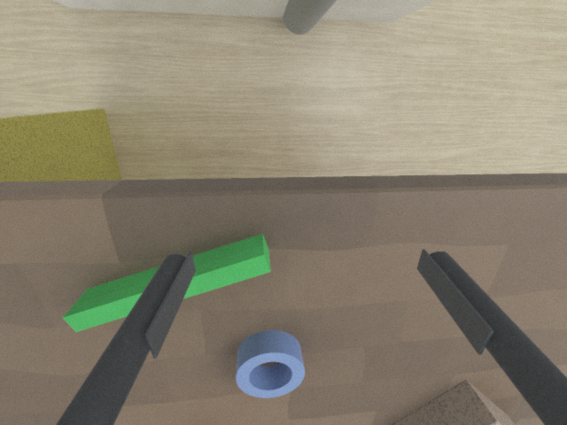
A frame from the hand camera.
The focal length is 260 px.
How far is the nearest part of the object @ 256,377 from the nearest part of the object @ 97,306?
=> around 6.8 cm
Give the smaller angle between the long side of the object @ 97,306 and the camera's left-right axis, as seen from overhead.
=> around 17 deg
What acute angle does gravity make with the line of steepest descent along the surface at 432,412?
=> around 0 deg
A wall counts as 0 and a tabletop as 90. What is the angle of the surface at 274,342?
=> around 0 deg
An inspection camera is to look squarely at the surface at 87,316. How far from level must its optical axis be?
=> around 90 deg
